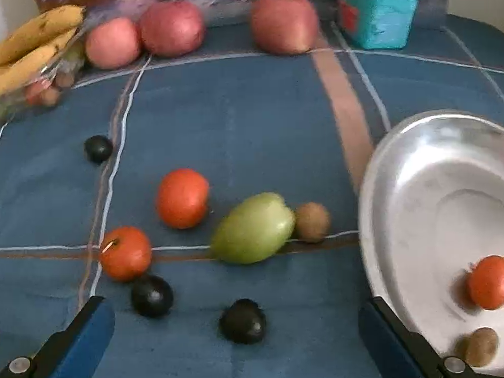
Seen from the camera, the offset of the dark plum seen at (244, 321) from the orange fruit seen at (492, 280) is 15.7 centimetres to the left, 1.8 centimetres down and 2.5 centimetres forward.
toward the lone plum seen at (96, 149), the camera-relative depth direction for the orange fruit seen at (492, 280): farther
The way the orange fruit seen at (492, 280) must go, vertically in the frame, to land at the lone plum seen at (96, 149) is up.
